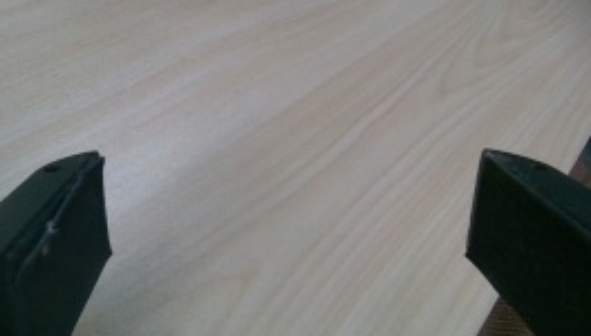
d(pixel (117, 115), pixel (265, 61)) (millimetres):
69
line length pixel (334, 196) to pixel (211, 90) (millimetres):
61
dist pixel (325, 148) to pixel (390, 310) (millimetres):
63
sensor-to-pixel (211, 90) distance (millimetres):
181
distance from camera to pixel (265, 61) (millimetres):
200
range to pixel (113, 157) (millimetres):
151
